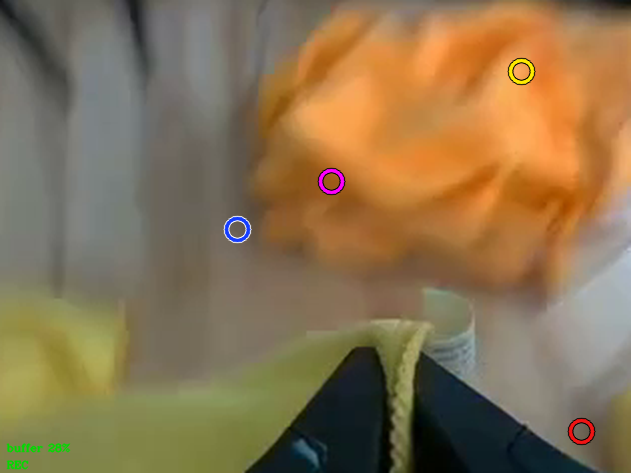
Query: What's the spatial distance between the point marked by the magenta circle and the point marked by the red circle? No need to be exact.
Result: 22 cm.
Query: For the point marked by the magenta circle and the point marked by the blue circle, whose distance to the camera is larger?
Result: The point marked by the blue circle.
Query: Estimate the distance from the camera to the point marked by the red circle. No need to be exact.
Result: 39 cm.
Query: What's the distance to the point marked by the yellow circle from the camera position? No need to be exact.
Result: 43 cm.
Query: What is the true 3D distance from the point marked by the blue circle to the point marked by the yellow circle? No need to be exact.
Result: 21 cm.
